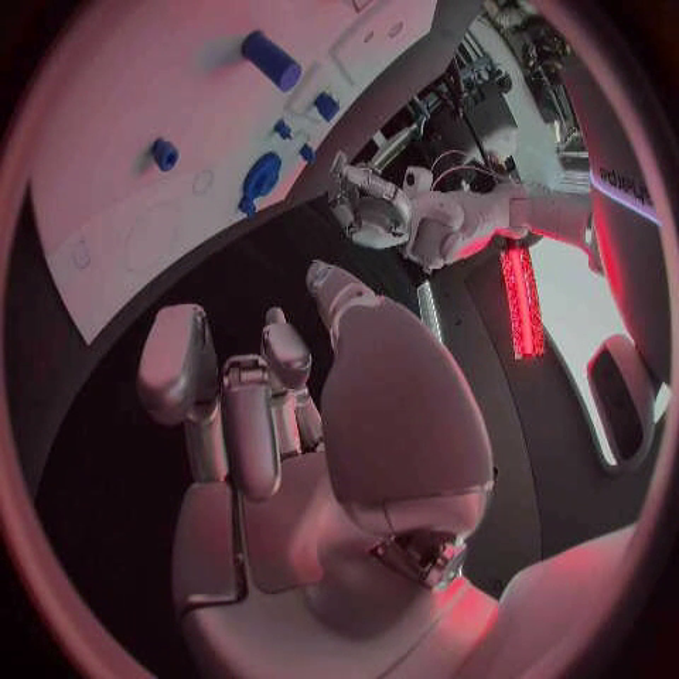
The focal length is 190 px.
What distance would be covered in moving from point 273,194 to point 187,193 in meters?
0.221

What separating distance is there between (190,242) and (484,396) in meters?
1.888

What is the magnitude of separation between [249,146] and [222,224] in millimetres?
110

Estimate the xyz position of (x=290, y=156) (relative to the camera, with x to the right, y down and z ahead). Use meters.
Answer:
(-0.070, -0.238, 0.249)

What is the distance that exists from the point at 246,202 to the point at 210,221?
0.058 m

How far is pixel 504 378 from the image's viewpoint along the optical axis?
1.208 m

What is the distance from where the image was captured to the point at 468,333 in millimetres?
1696

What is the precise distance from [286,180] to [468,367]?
1885 millimetres

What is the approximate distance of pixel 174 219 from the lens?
0.136 m

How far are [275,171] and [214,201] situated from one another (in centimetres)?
9.0

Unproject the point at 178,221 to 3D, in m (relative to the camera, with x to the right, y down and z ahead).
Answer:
(-0.161, -0.099, 0.144)

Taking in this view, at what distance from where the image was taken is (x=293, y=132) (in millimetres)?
196

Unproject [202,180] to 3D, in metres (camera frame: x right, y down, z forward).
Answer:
(-0.128, -0.125, 0.135)

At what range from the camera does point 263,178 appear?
211 mm

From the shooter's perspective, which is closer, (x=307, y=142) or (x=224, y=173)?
(x=224, y=173)

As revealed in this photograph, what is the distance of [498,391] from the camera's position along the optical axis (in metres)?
1.212

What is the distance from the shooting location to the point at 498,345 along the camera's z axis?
1348 mm

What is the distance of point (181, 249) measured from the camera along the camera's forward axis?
0.593ft

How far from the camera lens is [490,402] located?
1.232 m
